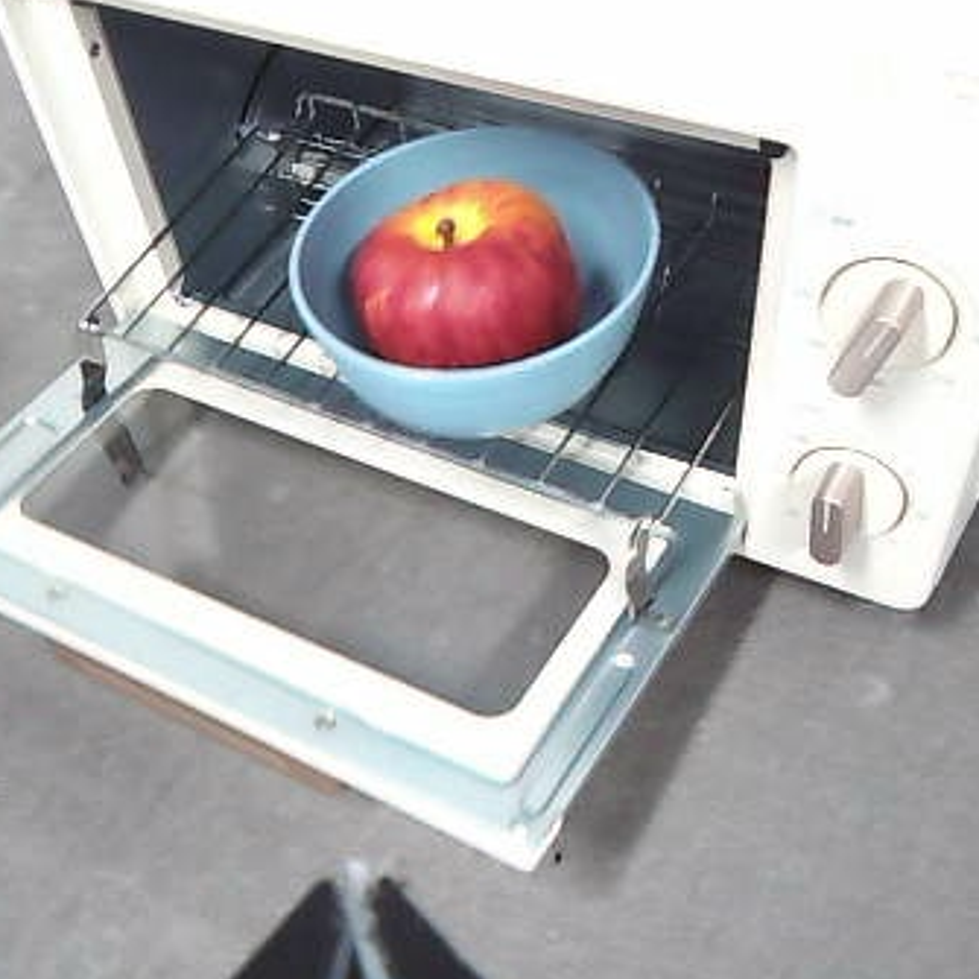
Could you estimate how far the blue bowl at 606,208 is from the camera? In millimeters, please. Around 425mm
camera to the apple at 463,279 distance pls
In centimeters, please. Around 41.0cm
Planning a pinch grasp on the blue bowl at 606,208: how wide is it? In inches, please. Around 4.5in
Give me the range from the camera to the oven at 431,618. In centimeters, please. Around 52.9cm
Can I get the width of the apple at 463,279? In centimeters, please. Around 7.0cm
